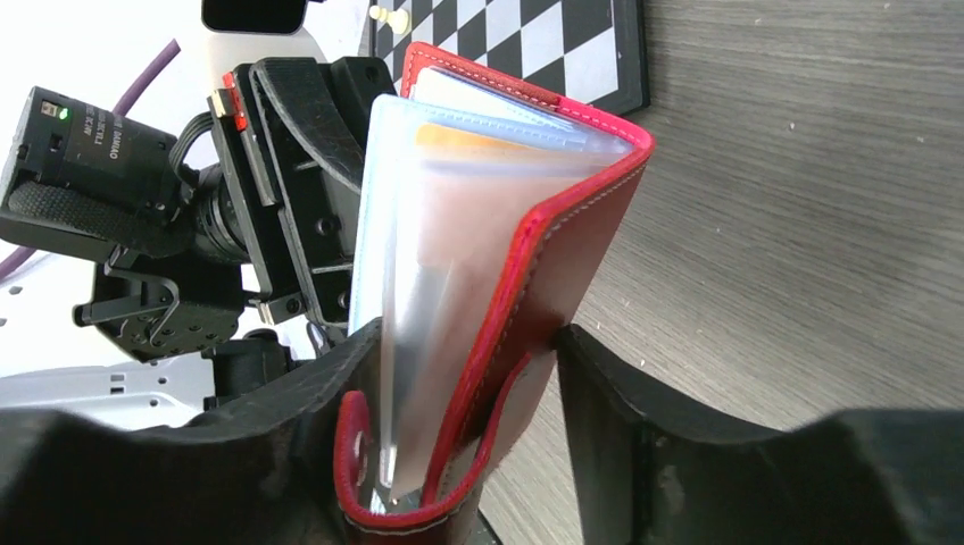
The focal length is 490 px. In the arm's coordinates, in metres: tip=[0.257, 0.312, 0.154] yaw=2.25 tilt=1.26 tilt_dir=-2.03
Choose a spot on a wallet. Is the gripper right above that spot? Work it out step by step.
Wallet: pixel (567, 227)
Where the gripper would land: (710, 339)
Offset right in the image ≈ 0.054 m (as if seen from straight overhead; perspective puts the point's pixel left of the landing spot)
Offset up in the image ≈ 0.018 m
Image right, in the arm's axes = (cos(yaw), sin(yaw)) = (cos(2.25), sin(2.25)) = (-0.628, 0.778)
Image up, in the arm's axes = (-sin(yaw), cos(yaw)) = (-0.778, -0.628)
Move = offset right · image right + offset up · image up = 0.054 · (-0.628, 0.778) + 0.018 · (-0.778, -0.628) = (-0.048, 0.031) m
New position = tip + move = (0.257, 0.312) + (-0.048, 0.031) = (0.209, 0.343) m
Distance to move = √((-0.048)² + 0.031²) = 0.057 m
Lined up (within 0.02 m)? 0.057 ≥ 0.02, so no
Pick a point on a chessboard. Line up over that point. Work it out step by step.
Chessboard: pixel (567, 44)
Where the gripper would land: (710, 339)
Offset right in the image ≈ -0.057 m
Offset up in the image ≈ 0.172 m
Image right, in the arm's axes = (cos(yaw), sin(yaw)) = (cos(2.25), sin(2.25)) = (-0.628, 0.778)
Image up, in the arm's axes = (-sin(yaw), cos(yaw)) = (-0.778, -0.628)
Move = offset right · image right + offset up · image up = -0.057 · (-0.628, 0.778) + 0.172 · (-0.778, -0.628) = (-0.098, -0.152) m
New position = tip + move = (0.257, 0.312) + (-0.098, -0.152) = (0.159, 0.160) m
Distance to move = √((-0.098)² + (-0.152)²) = 0.181 m
Lined up before moving (within 0.02 m)? 0.181 ≥ 0.02, so no
